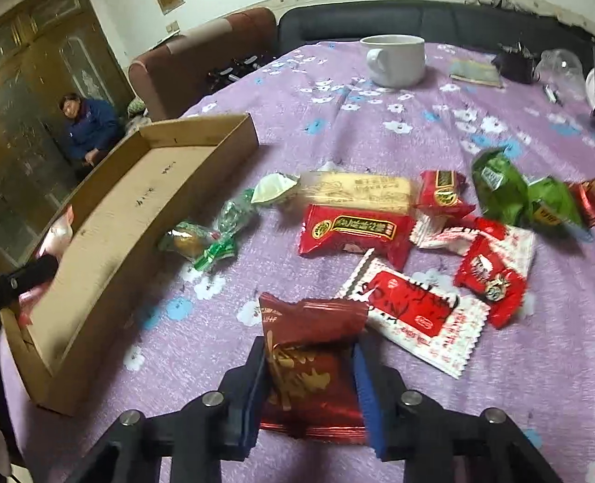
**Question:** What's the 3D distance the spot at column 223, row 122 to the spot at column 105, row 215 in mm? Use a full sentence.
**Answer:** The distance from the spot at column 223, row 122 to the spot at column 105, row 215 is 169 mm.

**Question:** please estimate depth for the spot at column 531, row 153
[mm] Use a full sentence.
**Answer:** In this image, the depth of the spot at column 531, row 153 is roughly 178 mm.

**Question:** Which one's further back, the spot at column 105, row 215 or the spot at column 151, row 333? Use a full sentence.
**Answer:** Seen from the camera, of the spot at column 105, row 215 and the spot at column 151, row 333 the further one is the spot at column 105, row 215.

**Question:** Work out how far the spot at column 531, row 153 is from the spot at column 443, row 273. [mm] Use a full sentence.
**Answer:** The real-world distance between the spot at column 531, row 153 and the spot at column 443, row 273 is approximately 167 mm.

